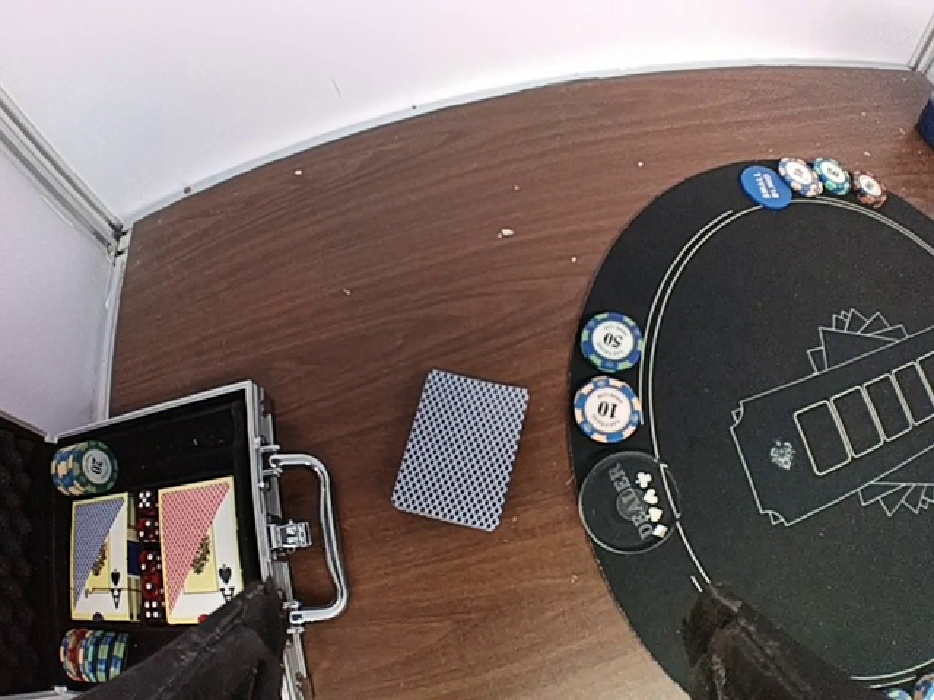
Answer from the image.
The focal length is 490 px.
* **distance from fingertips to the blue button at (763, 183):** 417 millimetres.
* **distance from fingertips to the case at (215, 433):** 277 millimetres.
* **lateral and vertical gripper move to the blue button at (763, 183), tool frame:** Right: 242 millimetres; up: 82 millimetres.
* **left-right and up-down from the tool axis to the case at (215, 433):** Left: 184 millimetres; down: 81 millimetres.
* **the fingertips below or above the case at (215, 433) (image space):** Below.
